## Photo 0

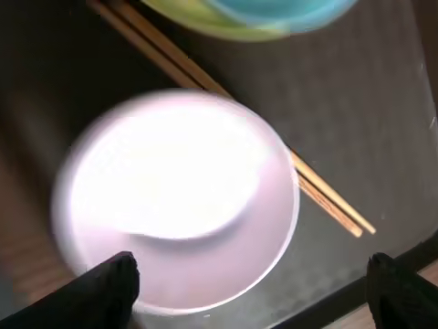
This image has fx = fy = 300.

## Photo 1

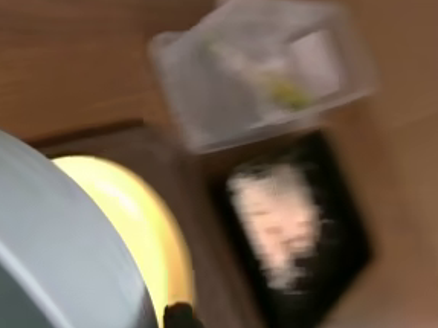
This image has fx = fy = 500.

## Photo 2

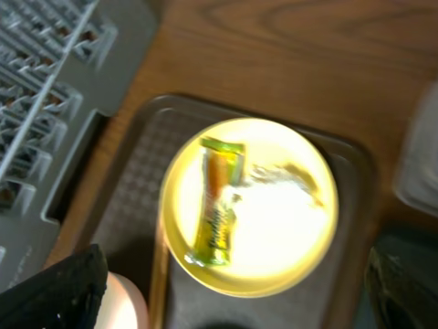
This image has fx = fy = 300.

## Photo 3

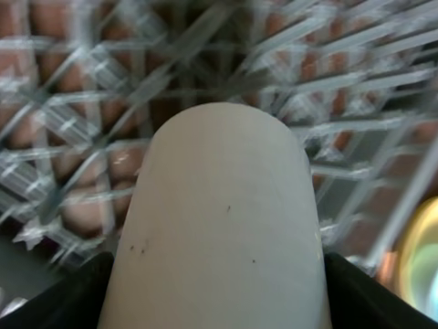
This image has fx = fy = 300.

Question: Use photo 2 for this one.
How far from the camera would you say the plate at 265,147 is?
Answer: Approx. 326 mm

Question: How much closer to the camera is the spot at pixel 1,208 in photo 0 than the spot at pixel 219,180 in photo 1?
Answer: 357 mm

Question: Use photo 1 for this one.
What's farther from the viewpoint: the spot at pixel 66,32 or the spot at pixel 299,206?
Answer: The spot at pixel 299,206

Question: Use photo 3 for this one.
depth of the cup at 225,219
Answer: Approx. 76 mm

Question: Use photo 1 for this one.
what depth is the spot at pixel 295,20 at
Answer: Approx. 689 mm

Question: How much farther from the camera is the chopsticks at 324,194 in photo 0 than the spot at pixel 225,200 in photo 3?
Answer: 139 mm

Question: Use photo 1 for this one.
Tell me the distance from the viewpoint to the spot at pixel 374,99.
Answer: Approx. 999 mm

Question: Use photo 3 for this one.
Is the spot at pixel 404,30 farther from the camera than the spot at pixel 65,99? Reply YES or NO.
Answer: YES

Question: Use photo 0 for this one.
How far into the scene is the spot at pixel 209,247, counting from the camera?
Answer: Approx. 186 mm

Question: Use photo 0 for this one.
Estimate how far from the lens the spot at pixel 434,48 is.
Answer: Approx. 211 mm

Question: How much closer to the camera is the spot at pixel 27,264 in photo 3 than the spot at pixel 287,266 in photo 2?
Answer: 73 mm

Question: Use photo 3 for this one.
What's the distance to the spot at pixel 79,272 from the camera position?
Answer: Approx. 77 mm

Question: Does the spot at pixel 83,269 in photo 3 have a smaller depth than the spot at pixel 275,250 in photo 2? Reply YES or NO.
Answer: YES

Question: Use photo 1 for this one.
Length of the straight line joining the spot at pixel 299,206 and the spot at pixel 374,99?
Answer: Approx. 432 mm

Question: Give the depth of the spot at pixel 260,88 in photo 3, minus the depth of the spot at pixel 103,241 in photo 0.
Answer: 121 mm

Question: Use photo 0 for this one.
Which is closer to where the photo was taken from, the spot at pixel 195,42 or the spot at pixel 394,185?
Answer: The spot at pixel 195,42

